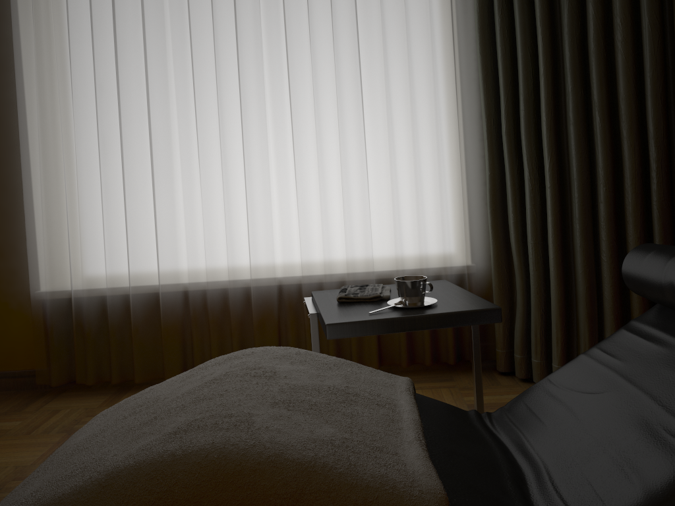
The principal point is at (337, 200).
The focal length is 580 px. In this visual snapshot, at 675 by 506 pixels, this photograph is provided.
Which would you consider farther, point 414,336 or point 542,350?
point 414,336

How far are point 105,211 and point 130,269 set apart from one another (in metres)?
0.29

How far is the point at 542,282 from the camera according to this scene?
238cm

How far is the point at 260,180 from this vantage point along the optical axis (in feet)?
8.78

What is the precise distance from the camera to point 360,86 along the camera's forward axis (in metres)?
2.64

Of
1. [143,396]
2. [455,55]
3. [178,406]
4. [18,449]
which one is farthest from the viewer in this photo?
[455,55]

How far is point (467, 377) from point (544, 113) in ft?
3.92

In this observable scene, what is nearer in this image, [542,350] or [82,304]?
[542,350]

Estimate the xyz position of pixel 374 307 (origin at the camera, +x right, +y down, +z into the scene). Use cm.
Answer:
(11, 32, 174)

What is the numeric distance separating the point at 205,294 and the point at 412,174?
1.12 metres

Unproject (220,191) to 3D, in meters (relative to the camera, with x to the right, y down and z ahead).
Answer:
(-0.54, -0.04, 2.71)

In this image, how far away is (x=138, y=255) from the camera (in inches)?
107

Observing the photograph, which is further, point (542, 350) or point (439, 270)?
point (439, 270)

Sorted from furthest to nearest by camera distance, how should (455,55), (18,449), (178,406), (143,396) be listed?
1. (455,55)
2. (18,449)
3. (143,396)
4. (178,406)

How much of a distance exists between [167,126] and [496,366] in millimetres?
1887

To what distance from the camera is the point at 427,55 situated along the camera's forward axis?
8.72ft

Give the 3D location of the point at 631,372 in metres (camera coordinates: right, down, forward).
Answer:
(0.61, 0.35, 1.20)

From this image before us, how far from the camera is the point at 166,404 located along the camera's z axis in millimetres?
1151

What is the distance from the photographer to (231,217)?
2.68m

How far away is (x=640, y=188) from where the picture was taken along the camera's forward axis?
212 cm

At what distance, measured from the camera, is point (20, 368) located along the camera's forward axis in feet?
9.30

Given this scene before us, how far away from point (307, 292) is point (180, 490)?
1831mm

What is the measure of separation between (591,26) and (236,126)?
154 cm
